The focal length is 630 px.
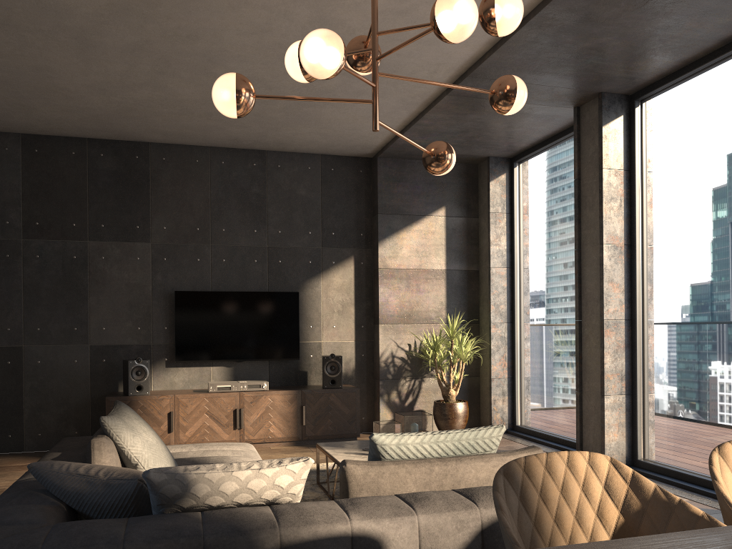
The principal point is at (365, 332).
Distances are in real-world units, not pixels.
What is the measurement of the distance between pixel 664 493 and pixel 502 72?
383cm

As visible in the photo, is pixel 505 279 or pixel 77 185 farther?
pixel 505 279

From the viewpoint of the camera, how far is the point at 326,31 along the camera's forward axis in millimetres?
2486

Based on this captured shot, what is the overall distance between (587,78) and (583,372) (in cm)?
232

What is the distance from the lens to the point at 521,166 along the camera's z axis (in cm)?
676

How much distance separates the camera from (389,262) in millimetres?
6860

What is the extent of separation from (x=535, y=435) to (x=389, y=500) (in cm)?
478

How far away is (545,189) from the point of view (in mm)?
6325

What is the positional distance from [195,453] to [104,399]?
9.13 feet

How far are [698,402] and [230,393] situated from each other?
3.99 metres

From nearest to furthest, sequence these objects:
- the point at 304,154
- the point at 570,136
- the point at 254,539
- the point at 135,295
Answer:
the point at 254,539 < the point at 570,136 < the point at 135,295 < the point at 304,154

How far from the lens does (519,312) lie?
6837 mm

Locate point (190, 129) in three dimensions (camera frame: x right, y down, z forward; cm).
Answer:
(-166, -192, 598)

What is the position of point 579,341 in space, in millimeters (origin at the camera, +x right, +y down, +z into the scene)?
(1798, 76, 5321)

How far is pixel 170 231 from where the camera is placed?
6.42 meters

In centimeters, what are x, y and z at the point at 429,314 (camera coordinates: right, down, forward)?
(71, -19, 699)

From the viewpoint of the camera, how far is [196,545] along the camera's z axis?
1.75 m

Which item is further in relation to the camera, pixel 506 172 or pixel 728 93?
pixel 506 172

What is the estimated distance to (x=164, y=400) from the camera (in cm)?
590

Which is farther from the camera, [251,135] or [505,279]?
[505,279]

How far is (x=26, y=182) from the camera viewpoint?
605 centimetres

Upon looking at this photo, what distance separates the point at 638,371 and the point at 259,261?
3.83 meters

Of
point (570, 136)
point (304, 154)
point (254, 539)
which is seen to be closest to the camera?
point (254, 539)
